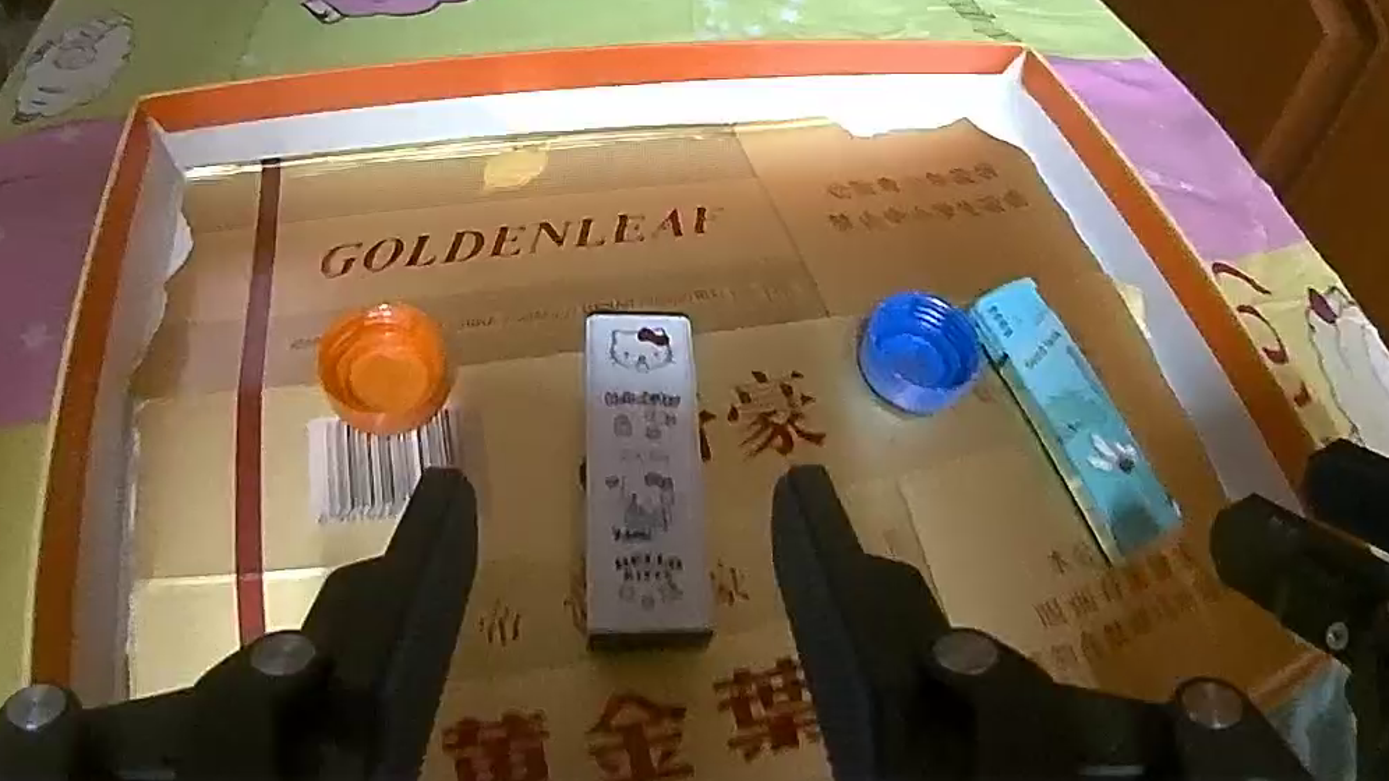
> Is it false that the blue cap located at (921, 354) sits right of the photo's centre?
no
> If you numbered the orange cap located at (384, 361) and the blue cap located at (921, 354) from right to left, which would get number 1: the orange cap located at (384, 361) or the blue cap located at (921, 354)?
the blue cap
> A puck slides from the orange cap located at (384, 361) horizontally toward the left border of the image. Will it go over the image's central vertical line?
no
